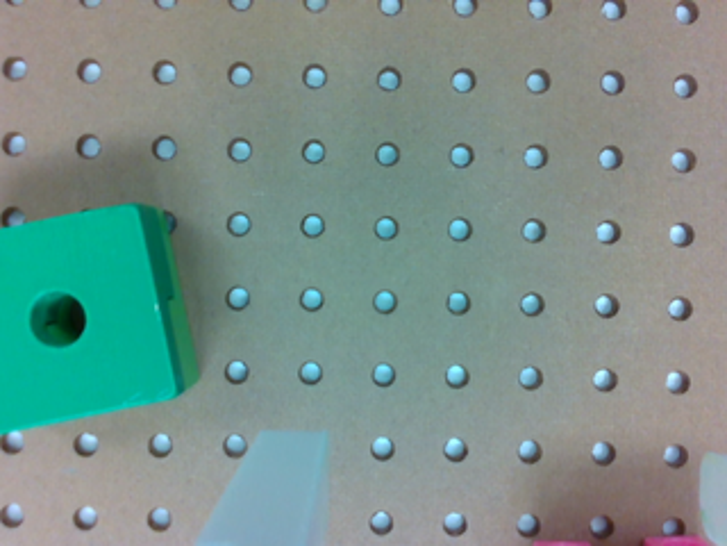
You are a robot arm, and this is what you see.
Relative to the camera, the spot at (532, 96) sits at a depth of 9.4 in.
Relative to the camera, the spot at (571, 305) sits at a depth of 9.5 in.
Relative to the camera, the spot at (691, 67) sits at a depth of 9.5 in.
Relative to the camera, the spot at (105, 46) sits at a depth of 9.4 in.
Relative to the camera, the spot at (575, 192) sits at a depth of 9.5 in.
